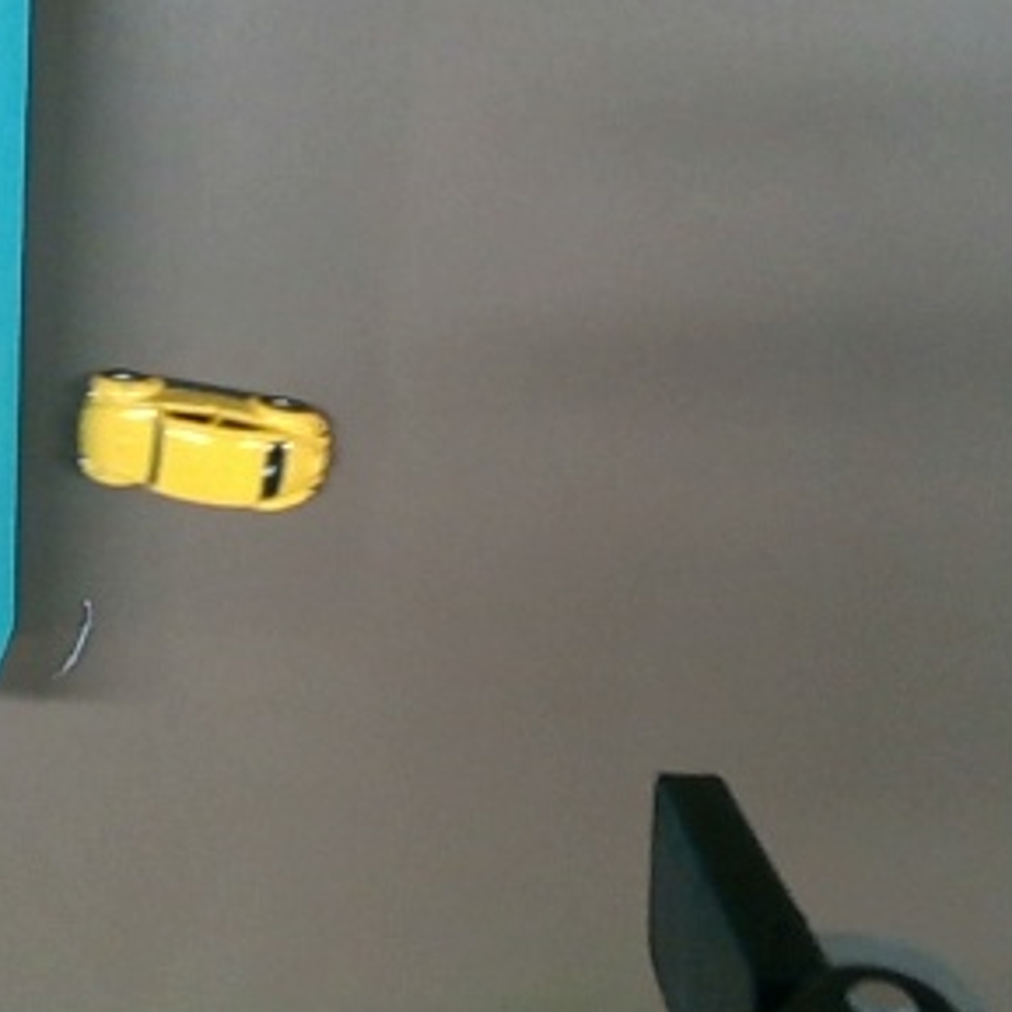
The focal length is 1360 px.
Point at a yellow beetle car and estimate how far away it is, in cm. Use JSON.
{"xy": [194, 442], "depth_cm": 56.2}
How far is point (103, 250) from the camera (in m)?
0.582
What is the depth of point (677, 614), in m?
0.614
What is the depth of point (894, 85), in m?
0.551
